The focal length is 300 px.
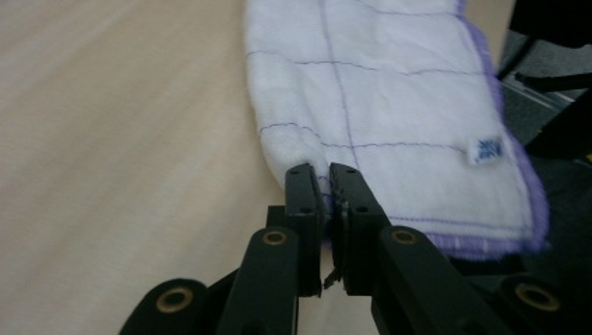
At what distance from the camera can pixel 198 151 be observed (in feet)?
0.492

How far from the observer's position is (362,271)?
0.080m

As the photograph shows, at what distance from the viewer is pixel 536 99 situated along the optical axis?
1036mm

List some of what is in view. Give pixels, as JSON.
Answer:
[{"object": "cloth", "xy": [390, 98]}]

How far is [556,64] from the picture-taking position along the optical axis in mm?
1137

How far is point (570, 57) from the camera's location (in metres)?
1.171

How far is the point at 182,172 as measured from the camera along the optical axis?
144 mm

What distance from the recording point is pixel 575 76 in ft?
3.493
